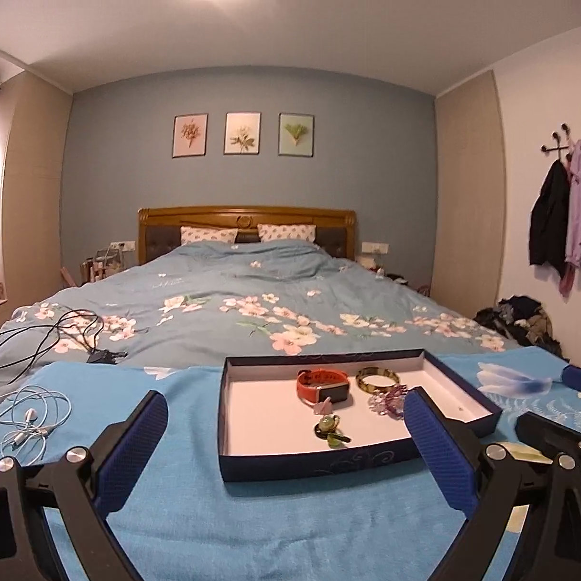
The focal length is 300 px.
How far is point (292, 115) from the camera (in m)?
2.114
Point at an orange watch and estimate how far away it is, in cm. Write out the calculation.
Location: (325, 387)
Opposite edges: (296, 388), (349, 384)
Size in the image = √((349 − 296)² + (388 − 384)²) = 53 px
Real size ≈ 6.2 cm
Distance = focal length × real size ÷ size in the image = 300 × 6.2 ÷ 53 = 35.1 cm
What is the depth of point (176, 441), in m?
0.251
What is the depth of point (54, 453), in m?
0.189
